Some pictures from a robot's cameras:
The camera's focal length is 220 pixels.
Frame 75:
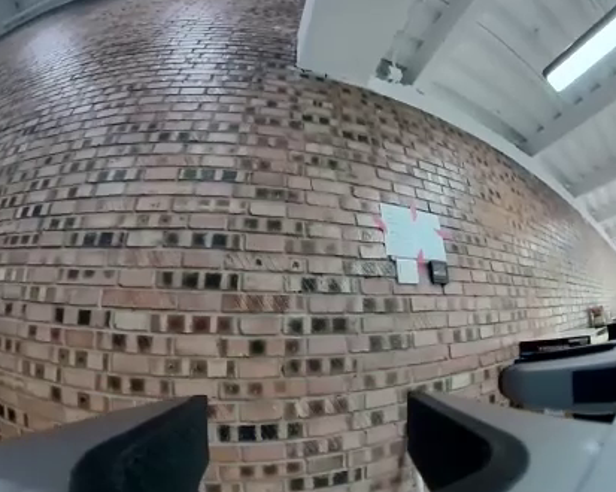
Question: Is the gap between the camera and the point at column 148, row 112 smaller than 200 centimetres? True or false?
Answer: true

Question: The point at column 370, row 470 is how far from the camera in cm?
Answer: approximately 47.5 centimetres

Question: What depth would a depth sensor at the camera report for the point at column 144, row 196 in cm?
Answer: approximately 64.5 centimetres

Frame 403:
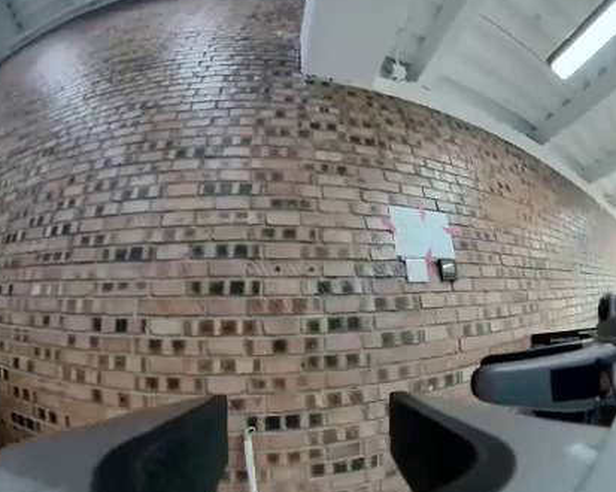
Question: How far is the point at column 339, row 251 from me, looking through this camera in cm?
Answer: approximately 77.2 centimetres

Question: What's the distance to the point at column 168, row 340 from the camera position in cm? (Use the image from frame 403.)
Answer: approximately 58.3 centimetres

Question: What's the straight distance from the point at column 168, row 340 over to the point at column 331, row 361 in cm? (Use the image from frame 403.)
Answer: approximately 51.1 centimetres

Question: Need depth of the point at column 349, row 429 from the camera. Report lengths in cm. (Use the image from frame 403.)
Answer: approximately 56.1 centimetres

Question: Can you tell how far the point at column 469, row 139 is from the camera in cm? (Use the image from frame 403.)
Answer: approximately 118.5 centimetres

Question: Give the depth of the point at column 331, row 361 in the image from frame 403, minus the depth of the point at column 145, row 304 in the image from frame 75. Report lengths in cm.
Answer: 10.7 centimetres

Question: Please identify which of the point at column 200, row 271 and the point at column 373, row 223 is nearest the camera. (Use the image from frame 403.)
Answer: the point at column 200, row 271

